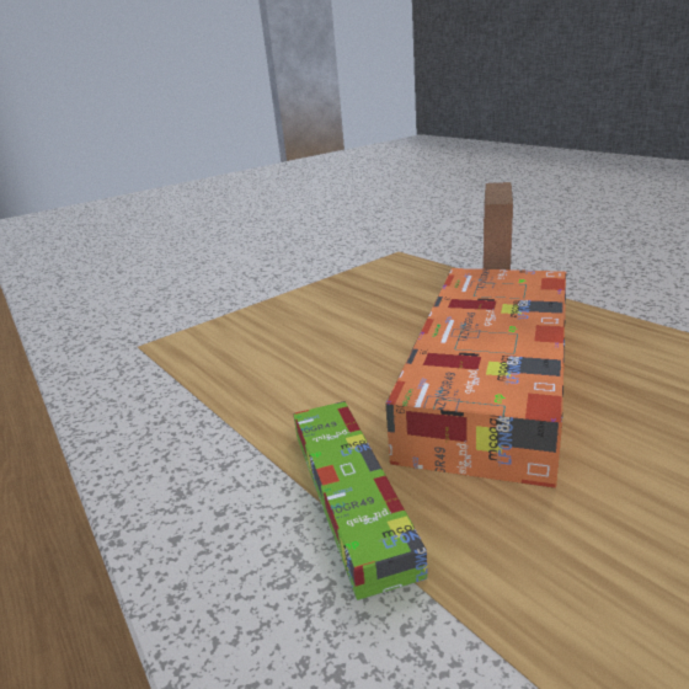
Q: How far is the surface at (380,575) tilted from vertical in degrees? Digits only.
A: 0
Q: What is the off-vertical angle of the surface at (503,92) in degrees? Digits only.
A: 0
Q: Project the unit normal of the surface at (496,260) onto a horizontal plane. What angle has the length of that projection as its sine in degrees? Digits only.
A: 90
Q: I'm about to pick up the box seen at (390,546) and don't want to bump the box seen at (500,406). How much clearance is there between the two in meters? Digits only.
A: 0.01
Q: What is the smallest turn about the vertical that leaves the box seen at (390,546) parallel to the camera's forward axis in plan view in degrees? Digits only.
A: 13
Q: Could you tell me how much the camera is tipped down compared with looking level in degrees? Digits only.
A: 27
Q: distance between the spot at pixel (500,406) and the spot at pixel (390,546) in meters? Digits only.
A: 0.09
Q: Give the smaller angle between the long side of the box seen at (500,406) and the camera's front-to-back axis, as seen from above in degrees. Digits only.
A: 22
